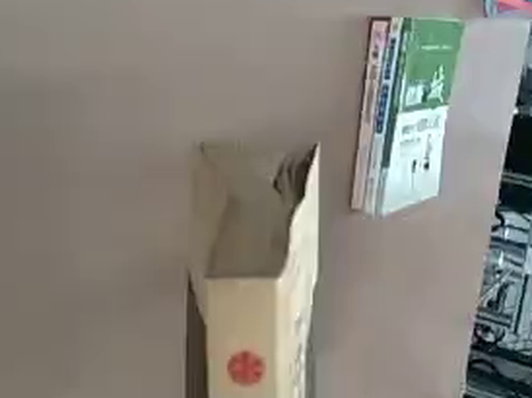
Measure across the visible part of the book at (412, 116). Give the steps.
Physical size: about 23.8 cm
Edges: (396, 210), (429, 19)
Apparent size = sqrt((429 - 396)^2 + (210 - 19)^2) = 194 px
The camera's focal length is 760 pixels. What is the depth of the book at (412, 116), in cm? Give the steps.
Depth = focal length * physical size / apparent size = 760 * 23.8 / 194 = 93.2 cm
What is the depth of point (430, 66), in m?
0.94
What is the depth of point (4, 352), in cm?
52.3
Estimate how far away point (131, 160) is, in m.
0.58
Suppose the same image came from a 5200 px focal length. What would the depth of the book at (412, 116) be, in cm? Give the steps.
Depth = focal length * physical size / apparent size = 5200 * 23.8 / 194 = 637.9 cm
